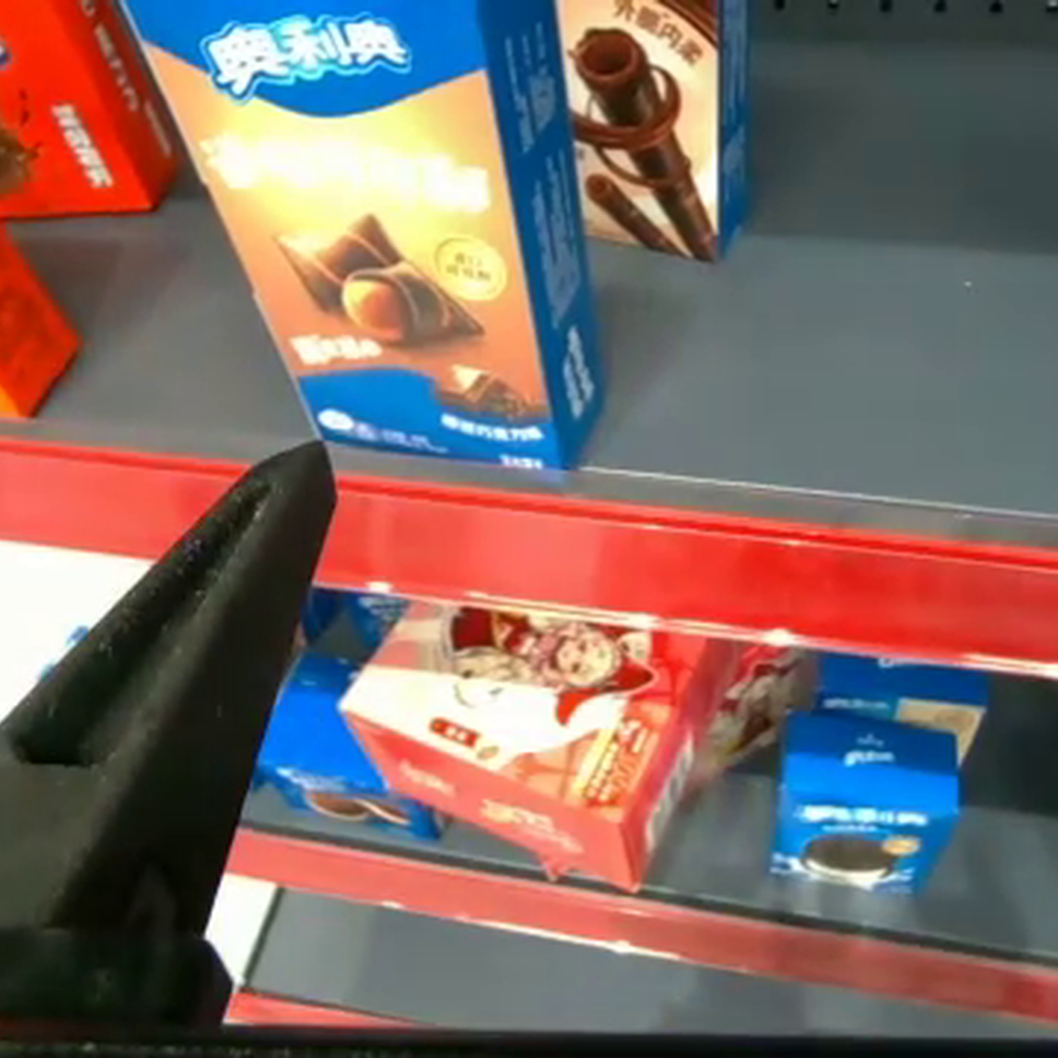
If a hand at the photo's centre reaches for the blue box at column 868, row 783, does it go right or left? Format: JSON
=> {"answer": "right"}
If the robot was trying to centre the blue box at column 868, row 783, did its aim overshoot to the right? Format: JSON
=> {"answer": "no"}
